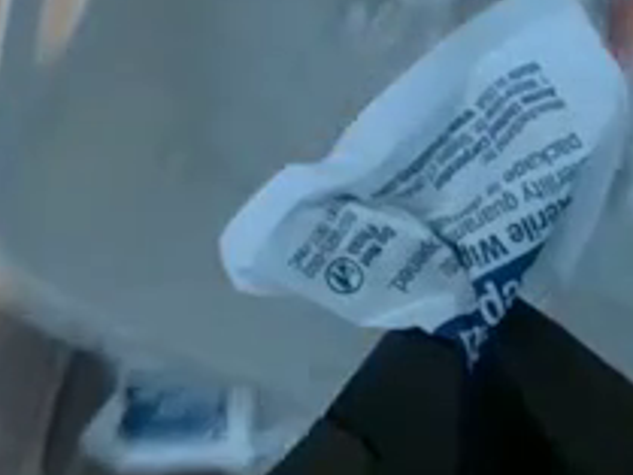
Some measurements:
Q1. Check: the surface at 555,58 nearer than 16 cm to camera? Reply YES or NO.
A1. YES.

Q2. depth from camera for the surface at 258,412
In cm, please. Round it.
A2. 27 cm.

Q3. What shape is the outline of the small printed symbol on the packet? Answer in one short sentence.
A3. The symbol's outline is a circle.

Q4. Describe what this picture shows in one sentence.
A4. A dark gripper holds a crumpled white packet with printed text and a blue band over a blurry grey surface, with a white and blue item at the lower left.

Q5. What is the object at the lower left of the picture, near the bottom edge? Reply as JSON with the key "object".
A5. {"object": "blurry white item with a blue patch"}

